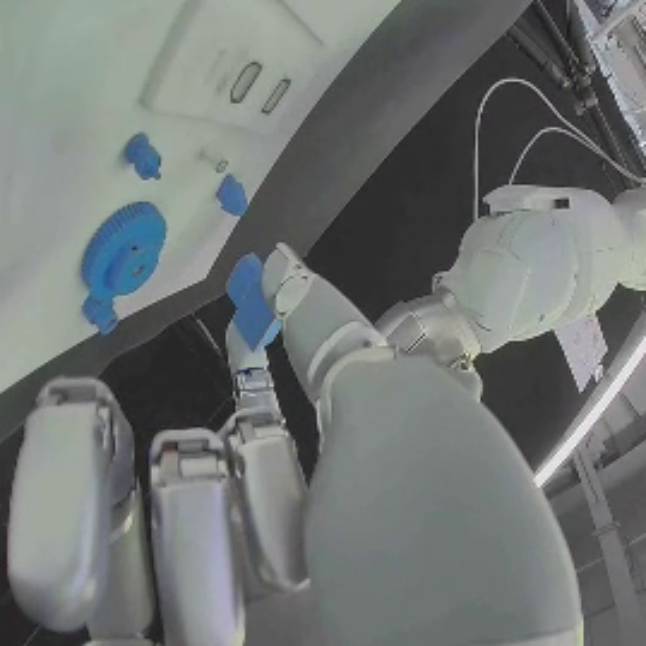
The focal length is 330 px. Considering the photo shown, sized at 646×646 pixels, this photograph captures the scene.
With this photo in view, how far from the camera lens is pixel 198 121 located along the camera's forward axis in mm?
175

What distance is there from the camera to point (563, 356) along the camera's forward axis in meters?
0.952

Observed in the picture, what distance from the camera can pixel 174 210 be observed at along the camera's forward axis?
0.725 ft

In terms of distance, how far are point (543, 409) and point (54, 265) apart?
49.57 inches

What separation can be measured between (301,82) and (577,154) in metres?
0.770

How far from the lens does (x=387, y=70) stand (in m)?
0.314

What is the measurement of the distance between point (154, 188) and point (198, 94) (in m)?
0.060

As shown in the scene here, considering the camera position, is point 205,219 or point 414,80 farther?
point 414,80

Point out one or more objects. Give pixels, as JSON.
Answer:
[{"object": "small blue block", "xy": [253, 291]}]

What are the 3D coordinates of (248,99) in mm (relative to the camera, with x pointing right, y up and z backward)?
(-45, 112, -184)

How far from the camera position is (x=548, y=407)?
0.961 m

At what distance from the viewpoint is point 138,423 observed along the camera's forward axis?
671mm

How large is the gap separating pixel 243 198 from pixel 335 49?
0.116 meters

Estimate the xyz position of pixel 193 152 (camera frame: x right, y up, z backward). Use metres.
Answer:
(-0.083, 0.090, -0.193)

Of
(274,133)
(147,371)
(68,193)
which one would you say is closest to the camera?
(68,193)

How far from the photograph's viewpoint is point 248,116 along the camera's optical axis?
198 millimetres

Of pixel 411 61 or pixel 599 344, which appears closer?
pixel 411 61

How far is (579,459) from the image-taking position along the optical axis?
2025mm
